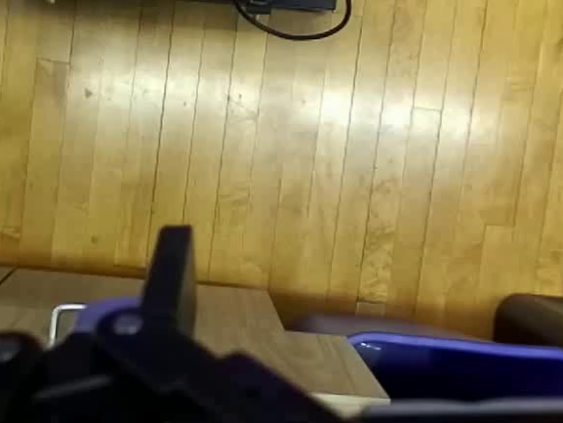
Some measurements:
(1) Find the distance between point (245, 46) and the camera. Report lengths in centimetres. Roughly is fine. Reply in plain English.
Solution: The camera sees point (245, 46) at a depth of 130 cm.
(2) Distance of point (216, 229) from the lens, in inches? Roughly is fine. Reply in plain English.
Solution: From where the picture was taken, point (216, 229) is about 53 in away.
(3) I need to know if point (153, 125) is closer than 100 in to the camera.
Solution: Yes.
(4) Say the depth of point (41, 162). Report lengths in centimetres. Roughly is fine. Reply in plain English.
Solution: Point (41, 162) has a depth from the camera of 128 cm.
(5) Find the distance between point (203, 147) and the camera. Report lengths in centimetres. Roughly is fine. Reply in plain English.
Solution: Point (203, 147) appears at a camera distance of 132 cm.
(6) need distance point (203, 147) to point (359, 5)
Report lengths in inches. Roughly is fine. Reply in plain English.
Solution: From point (203, 147) to point (359, 5) it is 15 in.
